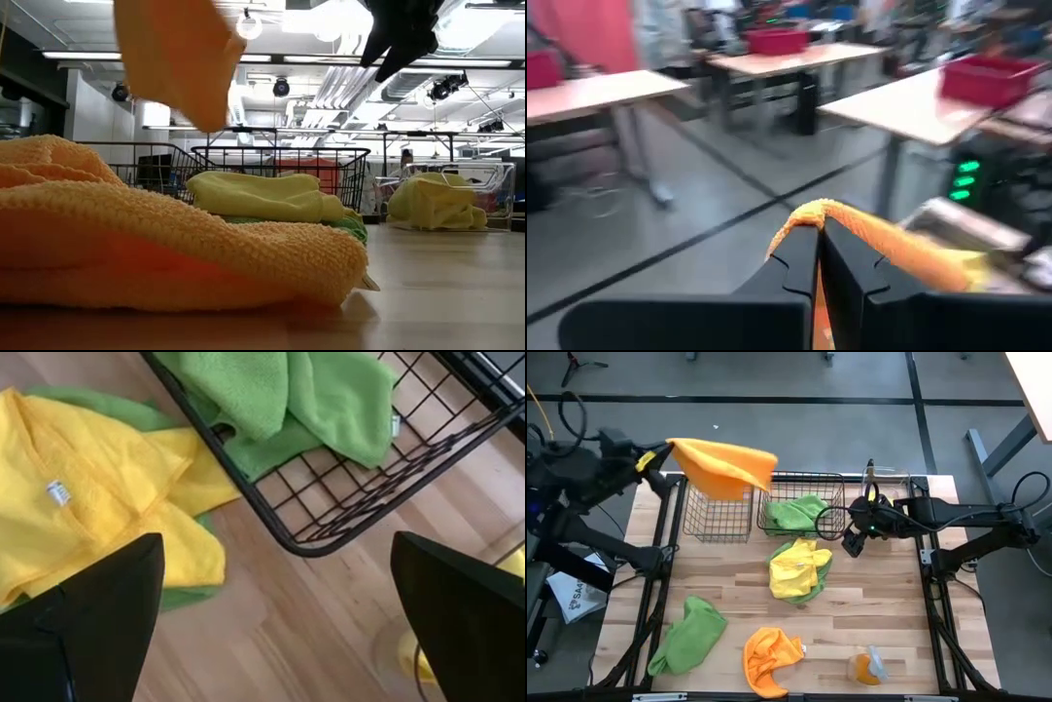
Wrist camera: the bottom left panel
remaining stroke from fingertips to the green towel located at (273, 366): 25 cm
